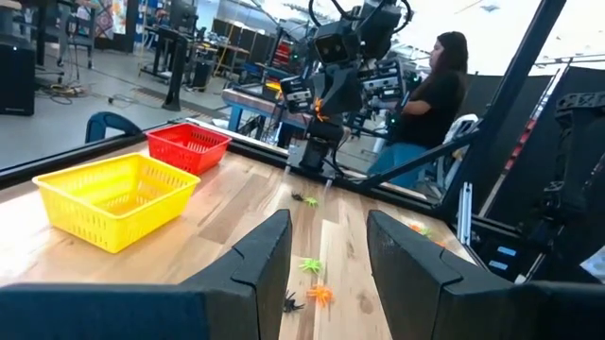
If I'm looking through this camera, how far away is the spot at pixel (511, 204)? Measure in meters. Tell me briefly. It's 2.49 m away.
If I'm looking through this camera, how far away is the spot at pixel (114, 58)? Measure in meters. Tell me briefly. It's 5.41 m away.
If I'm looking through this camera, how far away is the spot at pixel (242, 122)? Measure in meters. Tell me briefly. It's 2.25 m away.
